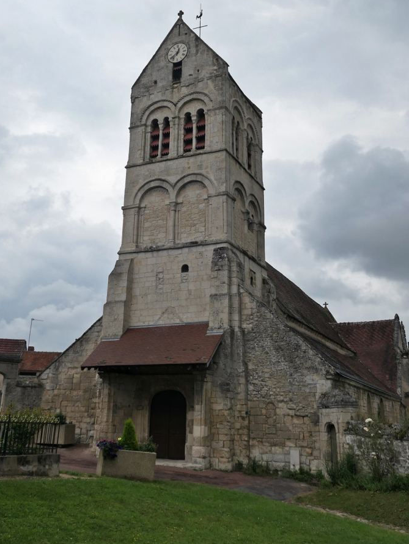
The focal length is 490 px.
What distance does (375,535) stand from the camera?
9.46 metres

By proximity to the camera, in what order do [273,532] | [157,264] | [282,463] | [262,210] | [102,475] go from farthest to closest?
[262,210]
[157,264]
[282,463]
[102,475]
[273,532]

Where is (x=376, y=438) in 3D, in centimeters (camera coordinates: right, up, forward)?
(491, -473, 1379)

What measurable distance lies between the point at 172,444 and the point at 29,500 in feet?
33.4

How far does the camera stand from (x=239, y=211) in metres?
21.7

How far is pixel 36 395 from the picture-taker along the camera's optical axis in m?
20.4

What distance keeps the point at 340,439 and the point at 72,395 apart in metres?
10.8

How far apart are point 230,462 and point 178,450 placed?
6.57 ft

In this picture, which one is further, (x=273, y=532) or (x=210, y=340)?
(x=210, y=340)

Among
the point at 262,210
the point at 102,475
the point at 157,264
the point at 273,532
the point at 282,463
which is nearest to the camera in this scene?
the point at 273,532

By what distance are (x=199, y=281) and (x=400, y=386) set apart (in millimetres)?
14578

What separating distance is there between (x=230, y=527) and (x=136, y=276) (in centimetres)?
1293

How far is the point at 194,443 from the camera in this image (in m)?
16.4

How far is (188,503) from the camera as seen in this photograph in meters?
10.0

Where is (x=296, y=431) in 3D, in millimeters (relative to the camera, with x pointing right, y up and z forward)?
(3132, -5412, 16464)

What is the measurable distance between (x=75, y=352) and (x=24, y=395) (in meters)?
2.66

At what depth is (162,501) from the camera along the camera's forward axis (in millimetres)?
9653

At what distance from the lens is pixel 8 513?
720cm

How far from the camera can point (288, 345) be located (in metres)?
17.3

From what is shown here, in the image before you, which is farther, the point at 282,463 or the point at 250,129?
the point at 250,129

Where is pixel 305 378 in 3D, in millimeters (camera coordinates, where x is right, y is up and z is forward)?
(3482, -3670, 16680)

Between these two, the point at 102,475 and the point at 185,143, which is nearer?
the point at 102,475

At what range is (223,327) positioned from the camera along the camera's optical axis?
18.1m
